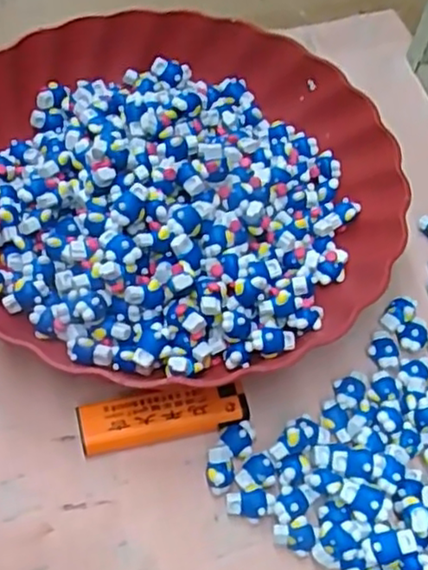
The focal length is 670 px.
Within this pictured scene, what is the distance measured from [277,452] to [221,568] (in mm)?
57

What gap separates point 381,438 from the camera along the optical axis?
31.3 centimetres

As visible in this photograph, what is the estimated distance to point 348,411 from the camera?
12.78 inches

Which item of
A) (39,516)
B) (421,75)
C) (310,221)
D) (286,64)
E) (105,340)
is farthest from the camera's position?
(421,75)

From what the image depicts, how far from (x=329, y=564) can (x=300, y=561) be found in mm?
13

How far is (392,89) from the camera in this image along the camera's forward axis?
19.20 inches

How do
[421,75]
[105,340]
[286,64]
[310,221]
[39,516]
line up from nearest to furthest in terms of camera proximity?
[39,516] < [105,340] < [310,221] < [286,64] < [421,75]

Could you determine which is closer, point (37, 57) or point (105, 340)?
point (105, 340)

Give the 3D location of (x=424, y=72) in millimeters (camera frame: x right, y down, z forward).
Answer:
(147, -147, 481)

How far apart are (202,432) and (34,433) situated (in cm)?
8.1

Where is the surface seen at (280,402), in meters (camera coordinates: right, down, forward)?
(0.033, 0.060, 0.333)

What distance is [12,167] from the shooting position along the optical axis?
38.2cm

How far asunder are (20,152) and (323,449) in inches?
9.35

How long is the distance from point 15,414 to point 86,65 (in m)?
0.224

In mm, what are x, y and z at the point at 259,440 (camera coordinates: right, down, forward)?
(22, 75, 320)

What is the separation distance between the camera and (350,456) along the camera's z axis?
30.0 centimetres

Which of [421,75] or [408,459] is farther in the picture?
[421,75]

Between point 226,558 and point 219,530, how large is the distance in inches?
0.49

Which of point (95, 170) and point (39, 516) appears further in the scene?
point (95, 170)

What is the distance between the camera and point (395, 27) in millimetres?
517

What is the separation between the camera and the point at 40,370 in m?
0.332

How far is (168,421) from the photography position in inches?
12.25

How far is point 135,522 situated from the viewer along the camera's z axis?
0.961 ft
